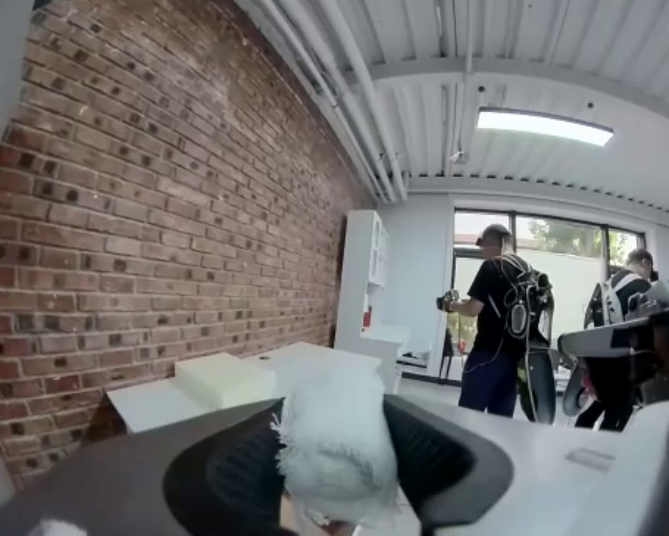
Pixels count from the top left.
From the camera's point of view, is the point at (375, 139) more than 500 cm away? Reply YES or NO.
NO.
